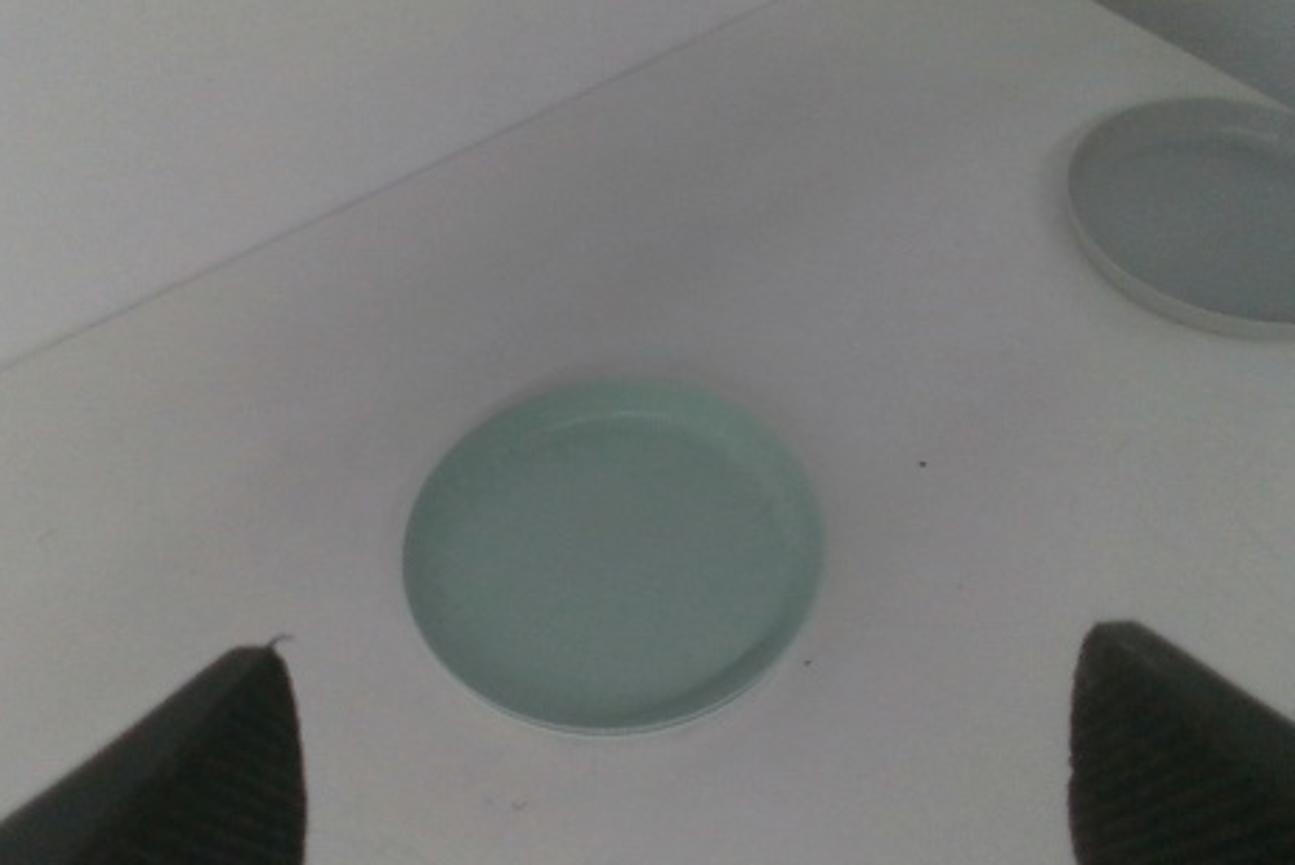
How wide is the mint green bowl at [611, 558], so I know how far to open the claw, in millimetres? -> 185mm
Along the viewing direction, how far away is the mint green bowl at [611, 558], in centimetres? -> 56.6cm
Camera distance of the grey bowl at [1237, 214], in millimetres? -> 695mm
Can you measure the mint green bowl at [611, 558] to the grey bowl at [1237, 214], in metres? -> 0.401m
